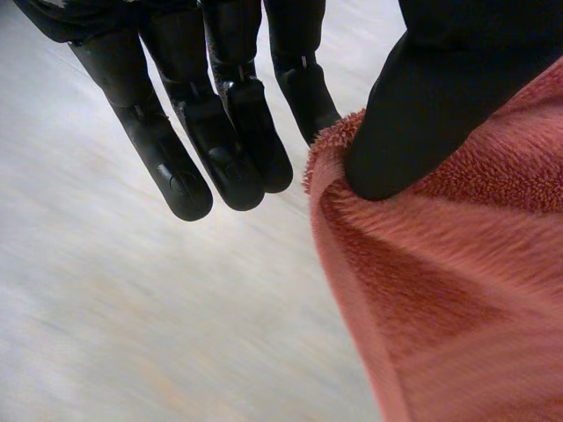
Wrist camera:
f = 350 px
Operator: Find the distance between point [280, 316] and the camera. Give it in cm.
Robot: 51.0 cm
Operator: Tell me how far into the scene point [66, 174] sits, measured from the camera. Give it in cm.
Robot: 69.5 cm
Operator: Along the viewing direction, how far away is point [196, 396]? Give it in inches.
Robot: 19.0 in
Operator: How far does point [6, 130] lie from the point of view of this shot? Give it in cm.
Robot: 78.0 cm
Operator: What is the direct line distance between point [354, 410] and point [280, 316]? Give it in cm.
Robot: 15.5 cm
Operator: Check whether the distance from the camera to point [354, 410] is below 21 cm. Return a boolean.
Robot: False
